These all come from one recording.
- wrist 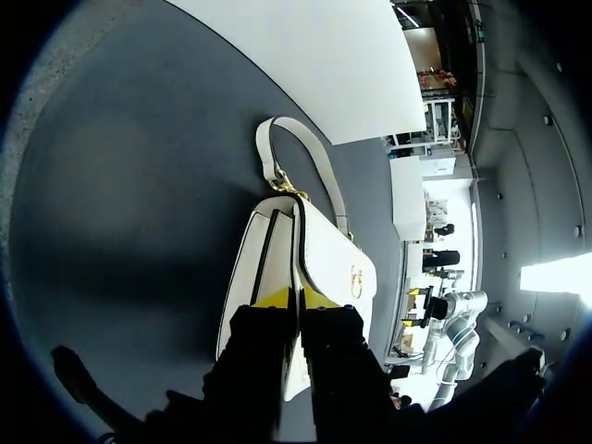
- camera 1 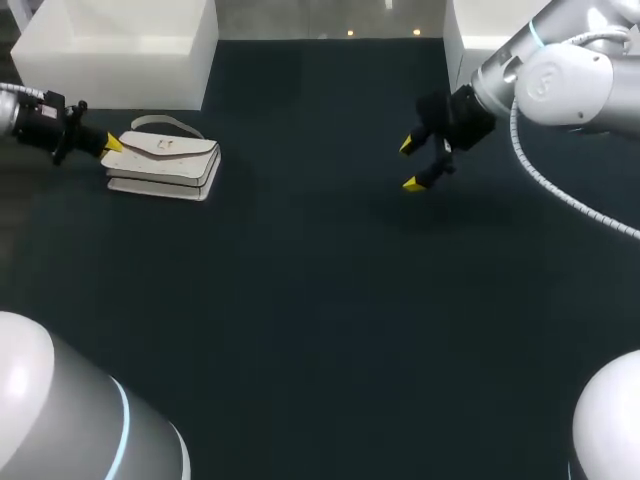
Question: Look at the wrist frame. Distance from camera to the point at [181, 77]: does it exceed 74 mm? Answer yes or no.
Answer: yes

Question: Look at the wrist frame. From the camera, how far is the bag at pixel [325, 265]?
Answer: 135 mm

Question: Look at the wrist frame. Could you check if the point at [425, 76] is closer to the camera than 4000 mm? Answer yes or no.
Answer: yes

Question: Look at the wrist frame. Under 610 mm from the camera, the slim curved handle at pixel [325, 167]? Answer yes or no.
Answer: yes

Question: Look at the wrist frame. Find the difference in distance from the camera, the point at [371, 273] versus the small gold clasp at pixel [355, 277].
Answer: 47 mm

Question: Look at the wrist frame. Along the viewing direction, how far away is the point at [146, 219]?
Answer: 91 mm

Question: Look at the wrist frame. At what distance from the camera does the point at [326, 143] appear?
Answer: 269 mm

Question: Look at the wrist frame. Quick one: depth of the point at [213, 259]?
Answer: 128 mm

